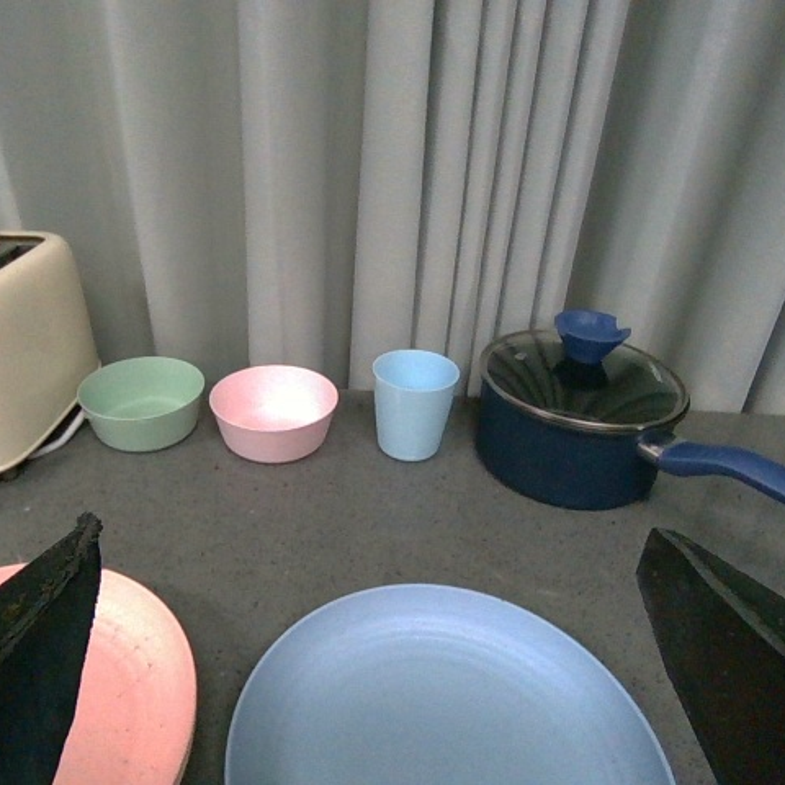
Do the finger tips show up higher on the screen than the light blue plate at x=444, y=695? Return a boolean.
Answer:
True.
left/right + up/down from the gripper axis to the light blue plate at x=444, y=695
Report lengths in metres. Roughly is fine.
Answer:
Aligning the claw with the light blue plate at x=444, y=695 in the gripper's frame takes 0.07 m to the right and 0.27 m down.
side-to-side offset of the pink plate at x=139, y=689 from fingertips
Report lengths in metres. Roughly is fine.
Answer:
That's 0.11 m to the left.
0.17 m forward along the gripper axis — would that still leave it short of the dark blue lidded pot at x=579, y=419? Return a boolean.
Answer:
True
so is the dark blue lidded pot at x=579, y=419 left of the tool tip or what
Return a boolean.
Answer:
False
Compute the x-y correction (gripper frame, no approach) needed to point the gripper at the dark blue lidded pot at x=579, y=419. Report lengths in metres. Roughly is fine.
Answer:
The gripper should go 0.19 m to the right and 0.19 m down.
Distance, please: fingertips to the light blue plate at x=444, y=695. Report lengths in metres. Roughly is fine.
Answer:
Close to 0.33 m.
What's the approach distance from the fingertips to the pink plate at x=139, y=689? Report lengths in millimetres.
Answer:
It's 163 mm.
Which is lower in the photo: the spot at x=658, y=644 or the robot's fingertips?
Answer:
The spot at x=658, y=644 is lower in the photo.
